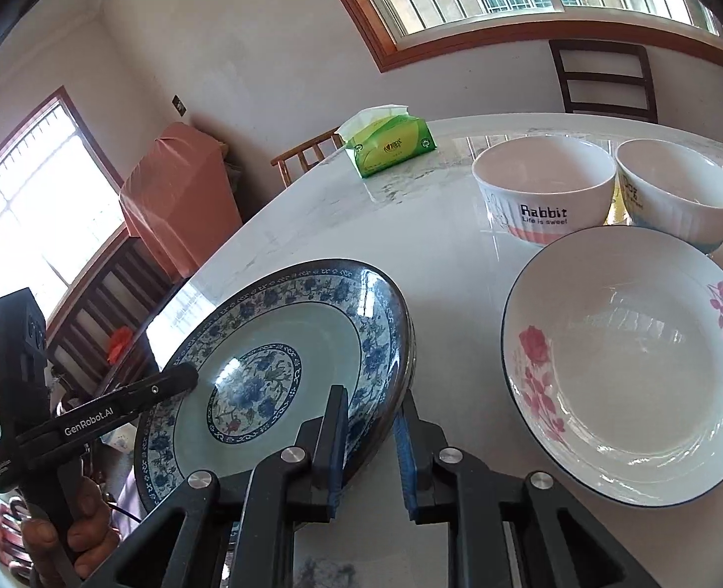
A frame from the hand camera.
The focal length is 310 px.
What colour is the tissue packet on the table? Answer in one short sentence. The tissue packet is green.
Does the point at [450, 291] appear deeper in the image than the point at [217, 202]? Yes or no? no
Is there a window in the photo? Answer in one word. Yes
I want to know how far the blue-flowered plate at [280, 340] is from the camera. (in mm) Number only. 200
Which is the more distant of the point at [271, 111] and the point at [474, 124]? point at [271, 111]
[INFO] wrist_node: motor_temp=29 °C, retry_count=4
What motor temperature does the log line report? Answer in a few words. 29 °C
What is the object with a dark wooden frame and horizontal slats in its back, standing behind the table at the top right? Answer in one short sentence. It is a chair.
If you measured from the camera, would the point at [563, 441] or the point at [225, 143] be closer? point at [563, 441]
